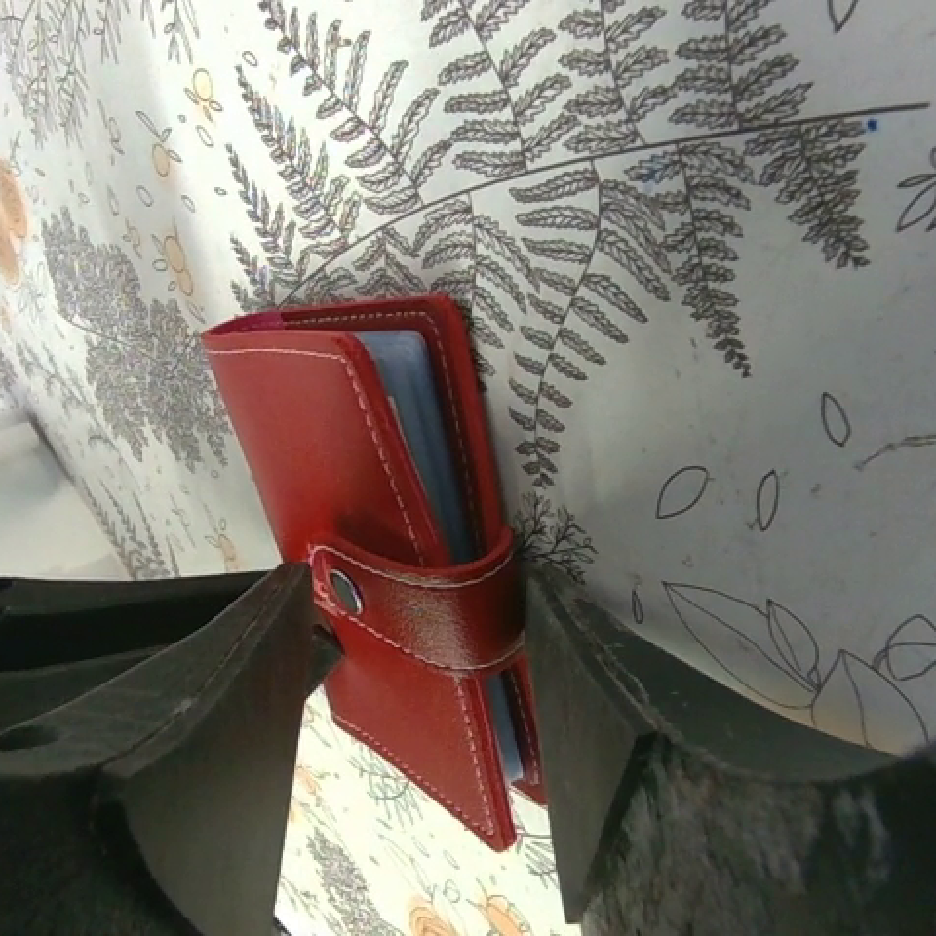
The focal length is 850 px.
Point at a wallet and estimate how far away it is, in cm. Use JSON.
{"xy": [418, 589], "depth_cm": 14.4}
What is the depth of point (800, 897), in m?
0.05
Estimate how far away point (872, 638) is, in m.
0.10
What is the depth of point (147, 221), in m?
0.23
